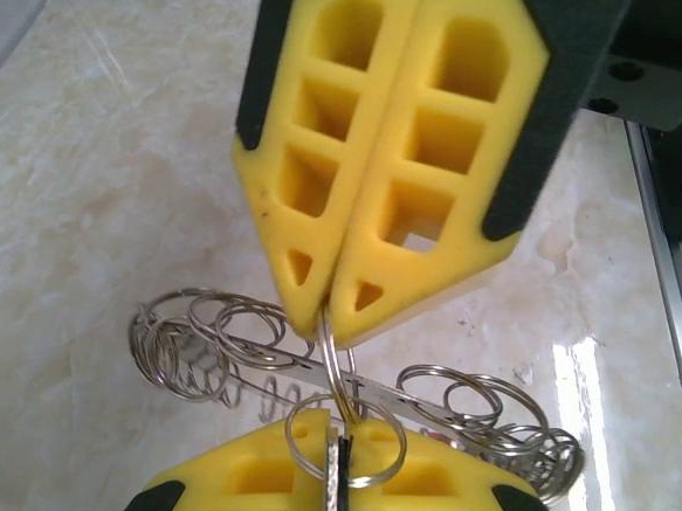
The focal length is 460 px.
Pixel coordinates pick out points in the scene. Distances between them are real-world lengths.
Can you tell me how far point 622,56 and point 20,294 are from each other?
454mm

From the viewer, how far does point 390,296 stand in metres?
0.07

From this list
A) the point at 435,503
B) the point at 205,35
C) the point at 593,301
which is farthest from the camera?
the point at 205,35

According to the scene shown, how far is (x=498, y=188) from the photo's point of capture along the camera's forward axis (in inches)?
2.61

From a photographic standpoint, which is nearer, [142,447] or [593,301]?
[142,447]

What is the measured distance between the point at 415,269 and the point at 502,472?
1.28 inches

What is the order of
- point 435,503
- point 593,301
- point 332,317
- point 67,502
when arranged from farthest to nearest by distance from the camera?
point 593,301
point 67,502
point 332,317
point 435,503

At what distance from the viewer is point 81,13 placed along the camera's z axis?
24.14 inches

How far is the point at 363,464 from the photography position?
2.68 inches

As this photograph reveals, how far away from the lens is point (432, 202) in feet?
0.24

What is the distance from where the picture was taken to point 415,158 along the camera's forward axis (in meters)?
0.08

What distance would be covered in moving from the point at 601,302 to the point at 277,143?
34.0cm

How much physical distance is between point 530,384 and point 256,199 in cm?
29.5

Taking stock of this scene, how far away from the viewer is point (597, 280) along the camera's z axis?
35.2cm

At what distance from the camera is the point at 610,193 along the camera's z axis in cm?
39.1

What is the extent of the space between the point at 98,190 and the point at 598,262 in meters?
0.45

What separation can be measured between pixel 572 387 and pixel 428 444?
28.5 cm

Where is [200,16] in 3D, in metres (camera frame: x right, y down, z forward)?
(-0.178, -0.302, 0.583)

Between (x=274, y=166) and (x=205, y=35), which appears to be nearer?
(x=274, y=166)

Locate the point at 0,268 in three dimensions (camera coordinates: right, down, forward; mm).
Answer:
(-307, 12, 407)

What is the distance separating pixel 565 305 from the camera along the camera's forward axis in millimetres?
344

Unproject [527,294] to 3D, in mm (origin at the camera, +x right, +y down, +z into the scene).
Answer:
(142, 29, 351)

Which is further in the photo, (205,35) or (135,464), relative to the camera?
(205,35)
